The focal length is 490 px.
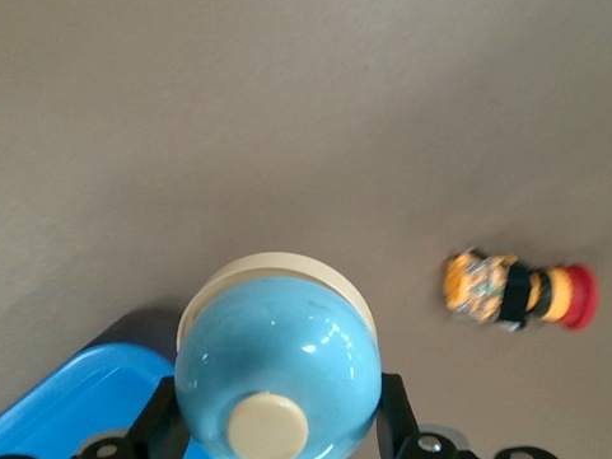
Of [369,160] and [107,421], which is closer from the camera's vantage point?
[369,160]

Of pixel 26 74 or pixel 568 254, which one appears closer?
pixel 26 74

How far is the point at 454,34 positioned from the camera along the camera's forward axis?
10.36 inches

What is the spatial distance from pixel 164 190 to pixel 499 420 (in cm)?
25.7

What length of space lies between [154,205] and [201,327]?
0.526 ft

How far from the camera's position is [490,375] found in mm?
314

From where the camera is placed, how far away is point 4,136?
10.31 inches

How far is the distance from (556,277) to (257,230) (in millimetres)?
170

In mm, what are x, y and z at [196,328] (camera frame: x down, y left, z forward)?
(27, 29, 133)

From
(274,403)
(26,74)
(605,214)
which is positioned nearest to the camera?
(274,403)

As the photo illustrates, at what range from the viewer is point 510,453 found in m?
0.108

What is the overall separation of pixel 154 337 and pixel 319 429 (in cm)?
19.6

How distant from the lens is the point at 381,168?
0.913ft

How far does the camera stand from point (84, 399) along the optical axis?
29.6 cm

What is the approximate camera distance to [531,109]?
0.275m

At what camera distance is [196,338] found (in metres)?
0.130

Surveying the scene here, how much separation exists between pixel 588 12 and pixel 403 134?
0.121 metres

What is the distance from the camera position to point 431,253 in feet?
0.958

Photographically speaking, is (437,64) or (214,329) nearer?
(214,329)

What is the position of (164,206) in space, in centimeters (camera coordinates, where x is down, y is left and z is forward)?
(-1.3, 7.9, 27.6)

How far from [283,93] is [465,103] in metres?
0.102

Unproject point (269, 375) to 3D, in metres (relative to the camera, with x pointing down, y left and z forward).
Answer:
(0.035, 0.009, 0.118)

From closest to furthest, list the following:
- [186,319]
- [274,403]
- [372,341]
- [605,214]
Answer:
[274,403]
[372,341]
[186,319]
[605,214]
